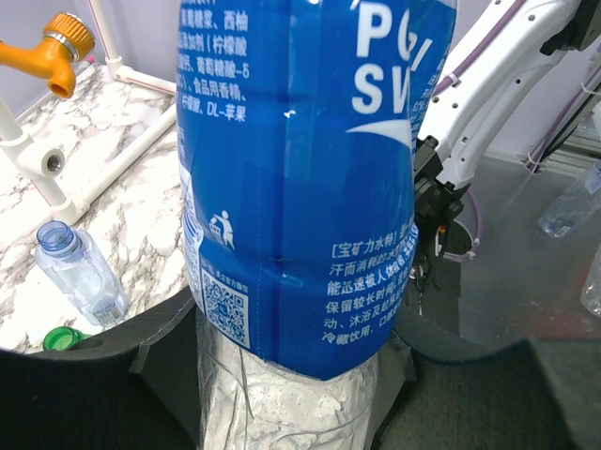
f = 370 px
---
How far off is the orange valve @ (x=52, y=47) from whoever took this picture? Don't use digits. Thirty-three centimetres.
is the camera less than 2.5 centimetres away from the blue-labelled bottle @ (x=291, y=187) Nope.
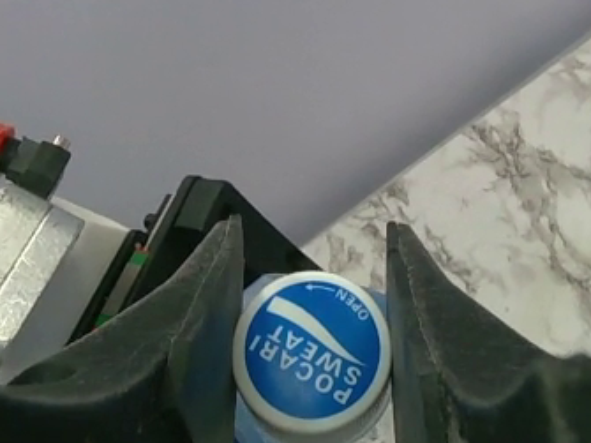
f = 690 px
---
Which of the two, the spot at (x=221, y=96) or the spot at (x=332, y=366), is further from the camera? The spot at (x=221, y=96).
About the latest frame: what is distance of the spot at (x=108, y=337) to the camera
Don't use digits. Nine centimetres.
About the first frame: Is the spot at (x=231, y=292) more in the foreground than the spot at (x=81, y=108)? Yep.
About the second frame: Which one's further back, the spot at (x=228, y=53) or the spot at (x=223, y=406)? The spot at (x=228, y=53).
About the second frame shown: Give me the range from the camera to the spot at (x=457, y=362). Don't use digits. Eight centimetres.
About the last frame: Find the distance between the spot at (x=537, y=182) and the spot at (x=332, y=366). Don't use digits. Sixty-five centimetres.
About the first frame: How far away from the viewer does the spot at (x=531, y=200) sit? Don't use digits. Seventy-three centimetres.
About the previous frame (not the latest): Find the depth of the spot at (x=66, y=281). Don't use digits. Thirty-nine centimetres.
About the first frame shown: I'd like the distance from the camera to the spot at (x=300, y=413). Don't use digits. Eleven centimetres.
